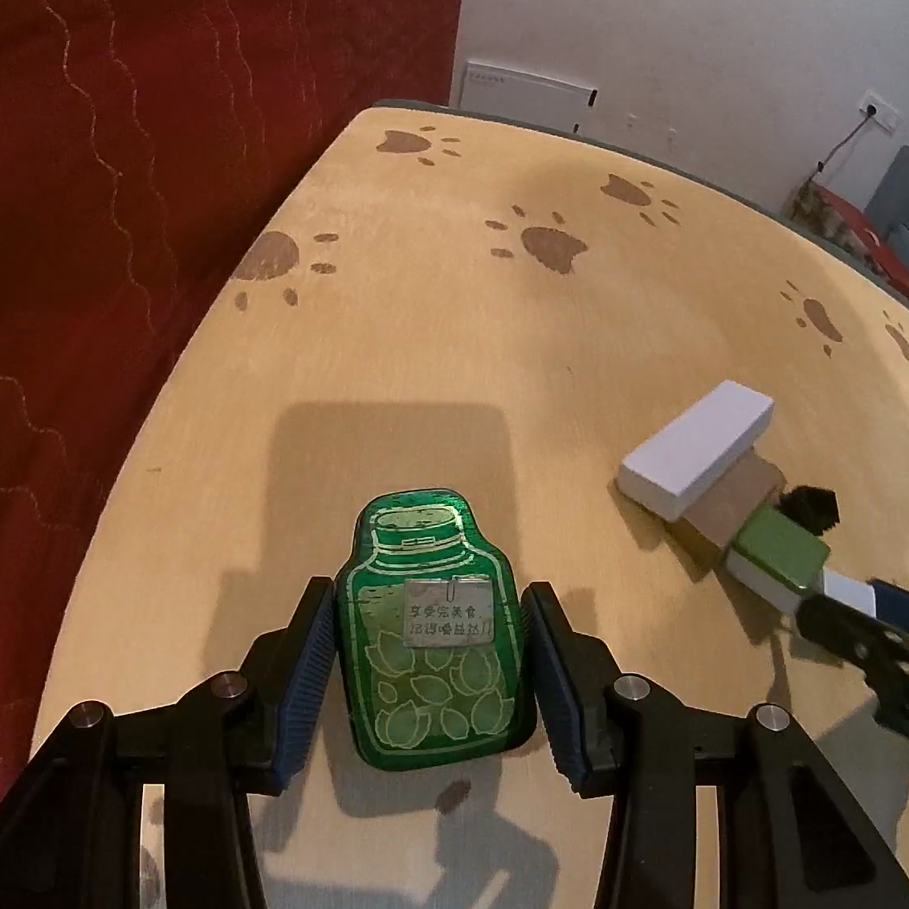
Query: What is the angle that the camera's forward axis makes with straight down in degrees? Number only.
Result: 29
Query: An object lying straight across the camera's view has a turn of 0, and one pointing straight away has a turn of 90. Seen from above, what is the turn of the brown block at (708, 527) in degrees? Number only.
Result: 36
